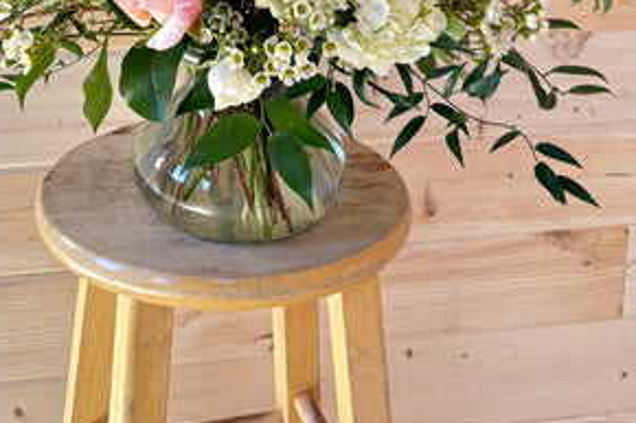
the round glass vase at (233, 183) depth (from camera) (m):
1.3
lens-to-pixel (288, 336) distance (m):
1.5
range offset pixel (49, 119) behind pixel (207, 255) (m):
0.4
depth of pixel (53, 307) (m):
1.7
